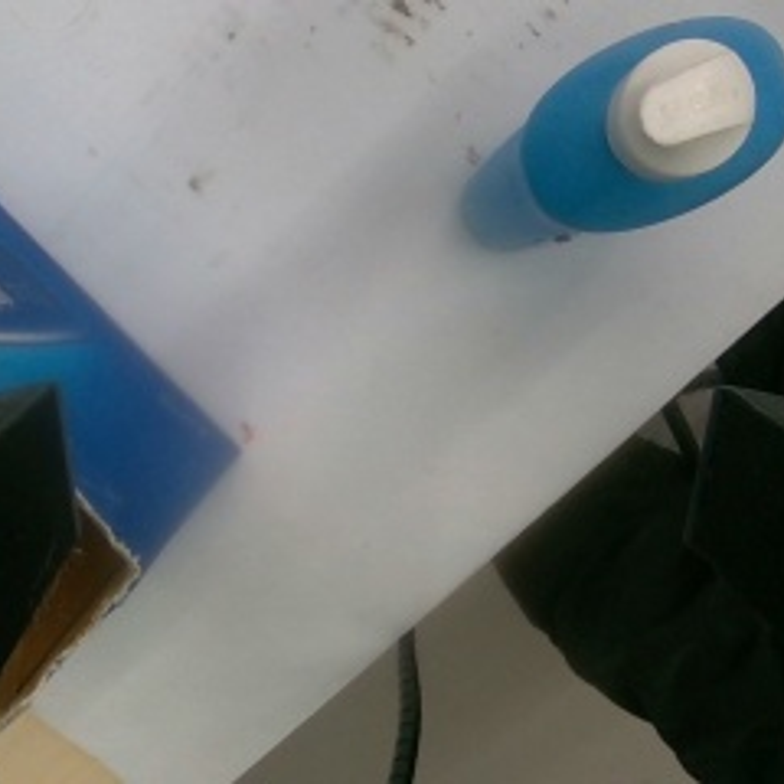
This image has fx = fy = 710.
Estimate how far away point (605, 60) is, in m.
0.20
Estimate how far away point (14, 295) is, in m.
0.31
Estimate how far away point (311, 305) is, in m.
0.38
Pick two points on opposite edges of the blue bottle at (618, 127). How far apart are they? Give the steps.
Physical span: about 5.3 cm
Edge pixels: (585, 59), (665, 220)
Span in the image = sqrt((665 - 585)^2 + (220 - 59)^2) = 180 px
